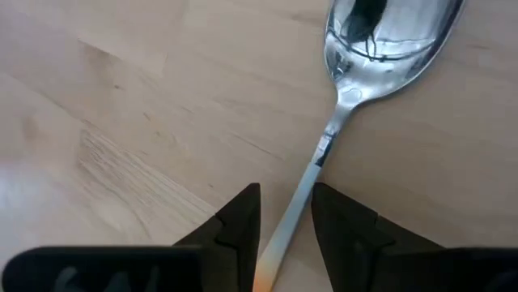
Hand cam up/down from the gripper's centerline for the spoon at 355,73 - up
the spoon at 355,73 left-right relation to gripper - right
